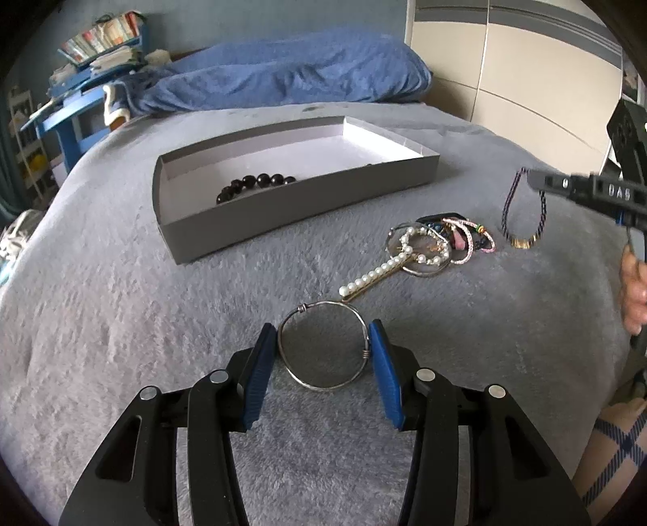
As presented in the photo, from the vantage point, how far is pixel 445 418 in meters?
0.054

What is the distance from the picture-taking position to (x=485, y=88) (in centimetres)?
95.3

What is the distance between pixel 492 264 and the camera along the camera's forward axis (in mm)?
168

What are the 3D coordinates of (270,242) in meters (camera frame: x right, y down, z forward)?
(-0.038, -0.018, 0.178)

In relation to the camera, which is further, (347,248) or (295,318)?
(347,248)

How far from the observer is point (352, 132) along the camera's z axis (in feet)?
1.162

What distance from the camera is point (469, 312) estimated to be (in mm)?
136

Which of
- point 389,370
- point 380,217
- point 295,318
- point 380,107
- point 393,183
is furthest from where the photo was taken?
point 380,107

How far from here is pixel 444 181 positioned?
278 mm

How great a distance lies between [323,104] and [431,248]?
73.6 centimetres

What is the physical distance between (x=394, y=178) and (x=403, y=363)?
0.191 m

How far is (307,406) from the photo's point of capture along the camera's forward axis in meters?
0.100

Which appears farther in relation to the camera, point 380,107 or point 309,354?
point 380,107

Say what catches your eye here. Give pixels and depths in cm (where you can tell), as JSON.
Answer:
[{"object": "bed", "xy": [121, 324], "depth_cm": 12.0}, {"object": "pearl clip", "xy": [375, 275], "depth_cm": 15.4}, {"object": "bead bracelet", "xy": [254, 186]}, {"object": "tray", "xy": [299, 211], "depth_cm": 18.8}, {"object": "duvet", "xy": [291, 77], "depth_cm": 75.1}, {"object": "silver wire bangle", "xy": [323, 348]}]

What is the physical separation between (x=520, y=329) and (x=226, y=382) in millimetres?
171

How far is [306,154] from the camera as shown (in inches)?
11.98

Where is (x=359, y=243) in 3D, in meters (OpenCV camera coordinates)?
(0.026, -0.017, 0.181)

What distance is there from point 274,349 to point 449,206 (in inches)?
8.58
